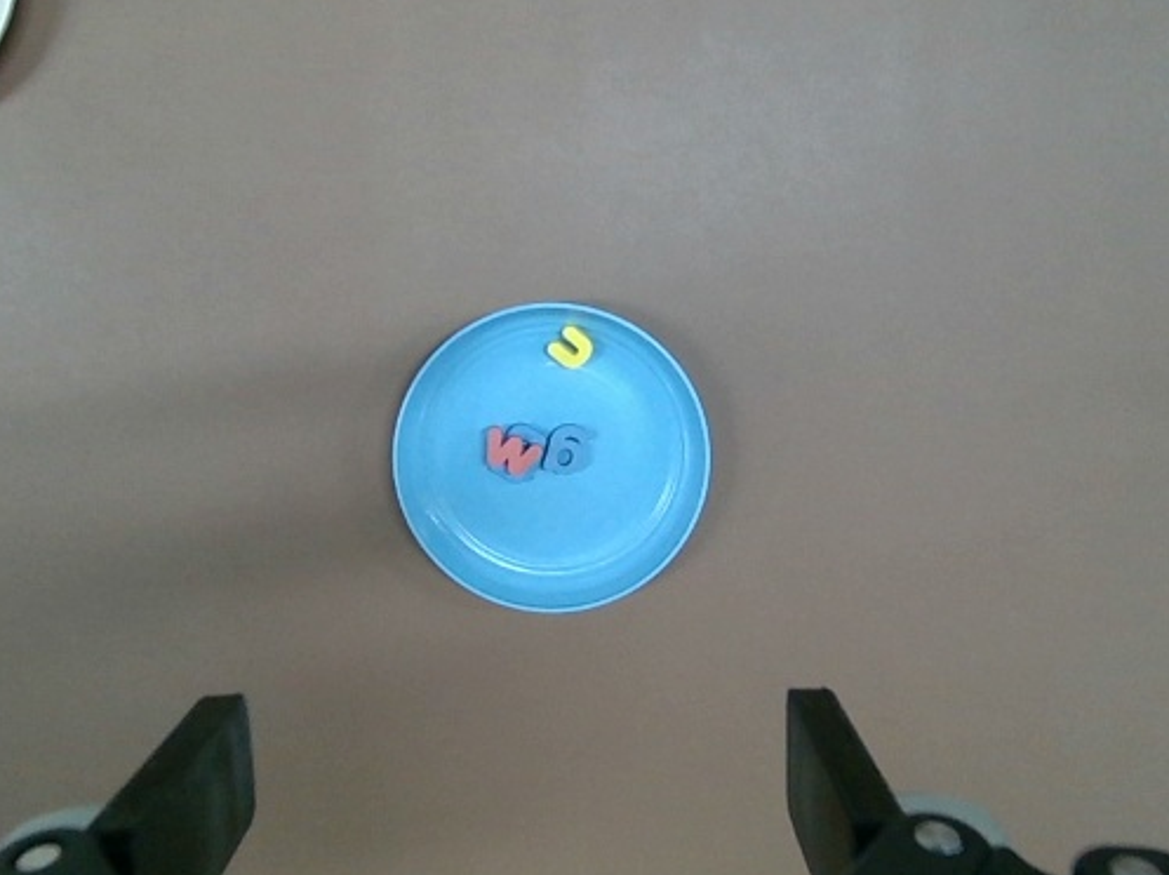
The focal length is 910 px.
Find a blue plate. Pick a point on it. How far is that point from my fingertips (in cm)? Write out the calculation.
Where the fingertips would meet: pixel (521, 704), depth: about 16.4 cm
Blue plate: pixel (546, 476), depth: about 58.8 cm
Forward = object depth - fingertip depth = 58.8 - 16.4 = 42.4 cm
Right of the fingertips: about -1.2 cm
Down from the fingertips: about 0.7 cm
Straight-line distance = sqrt(forward^2 + right^2 + down^2) = sqrt(42.4^2 + (-1.2)^2 + 0.7^2) = 42.4 cm
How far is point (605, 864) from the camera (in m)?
0.633
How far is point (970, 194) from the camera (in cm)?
57.0
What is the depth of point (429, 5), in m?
0.550
